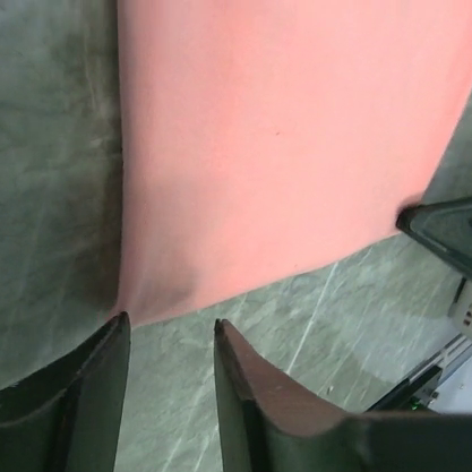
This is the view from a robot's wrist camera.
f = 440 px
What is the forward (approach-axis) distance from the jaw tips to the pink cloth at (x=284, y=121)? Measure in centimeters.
Approx. 7.2 cm.
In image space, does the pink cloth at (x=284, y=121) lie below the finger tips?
No.
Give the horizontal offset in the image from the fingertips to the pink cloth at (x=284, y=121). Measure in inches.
Around 1.6 in right.
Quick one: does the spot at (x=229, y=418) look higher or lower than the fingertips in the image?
The spot at (x=229, y=418) is lower in the image.
